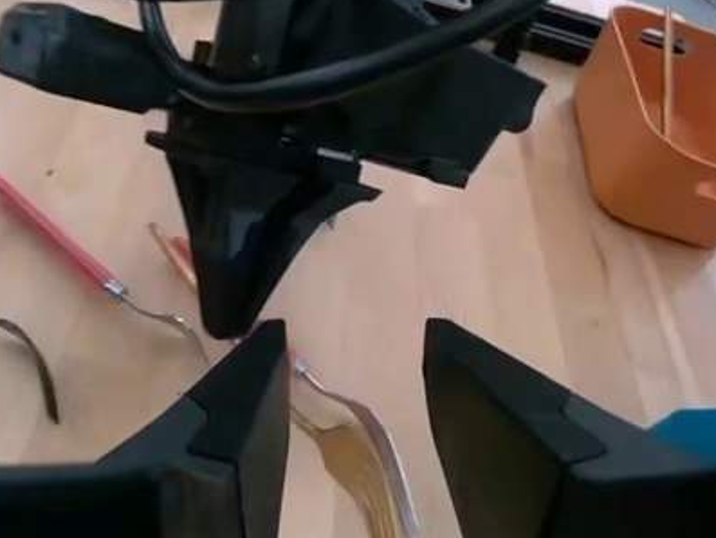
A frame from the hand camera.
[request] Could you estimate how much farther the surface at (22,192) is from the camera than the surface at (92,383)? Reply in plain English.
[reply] Depth difference is 4.7 cm.
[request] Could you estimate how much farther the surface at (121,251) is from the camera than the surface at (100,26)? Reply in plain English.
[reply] Depth difference is 17.6 cm.
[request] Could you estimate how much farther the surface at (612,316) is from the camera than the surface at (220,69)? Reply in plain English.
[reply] Depth difference is 22.9 cm.
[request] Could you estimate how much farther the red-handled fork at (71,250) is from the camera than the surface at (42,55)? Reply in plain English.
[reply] Depth difference is 16.1 cm.
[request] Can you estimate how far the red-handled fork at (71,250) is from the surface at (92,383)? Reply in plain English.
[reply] approx 7.2 cm
